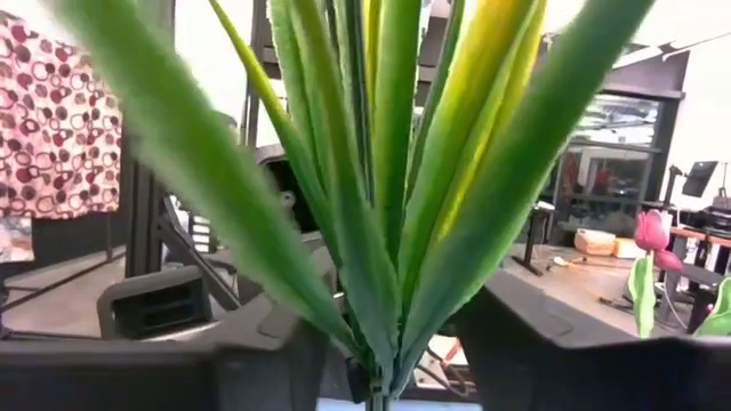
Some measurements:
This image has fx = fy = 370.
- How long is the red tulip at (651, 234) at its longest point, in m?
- About 0.046 m.
